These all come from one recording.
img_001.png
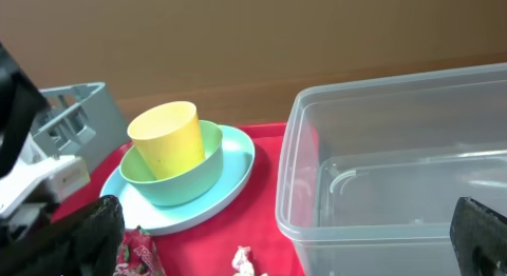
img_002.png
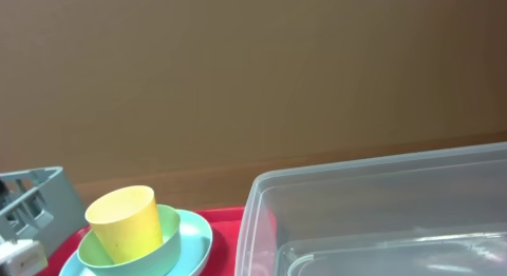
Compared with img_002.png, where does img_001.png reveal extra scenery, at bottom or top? Bottom
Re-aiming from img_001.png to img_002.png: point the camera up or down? Up
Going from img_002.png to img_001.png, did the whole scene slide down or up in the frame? Up
